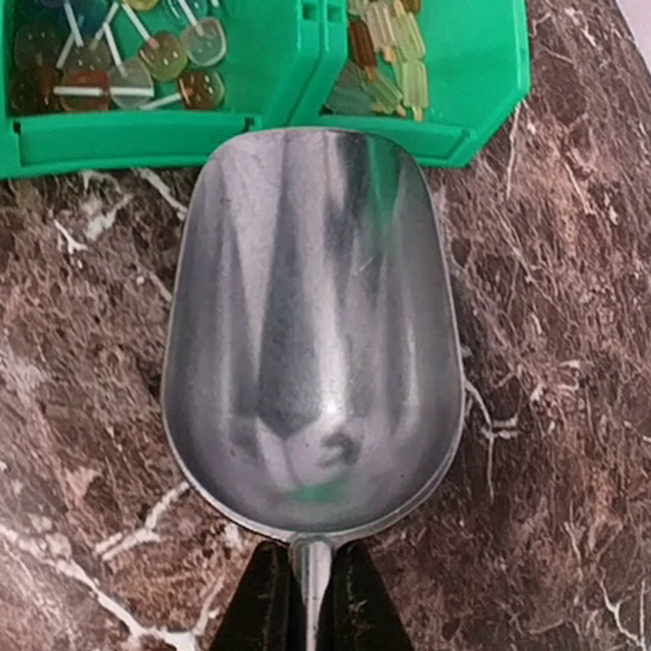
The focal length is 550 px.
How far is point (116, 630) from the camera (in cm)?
22.3
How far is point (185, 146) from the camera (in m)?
0.212
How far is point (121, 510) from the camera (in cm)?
23.0
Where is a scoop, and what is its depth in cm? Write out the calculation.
Pixel: (313, 396)
Endpoints: (162, 398), (462, 398)
Size in pixels = 462 - 162 = 300 px
Real size: about 5.9 cm
Distance = focal length * real size / size in pixels = 550 * 5.9 / 300 = 10.8 cm
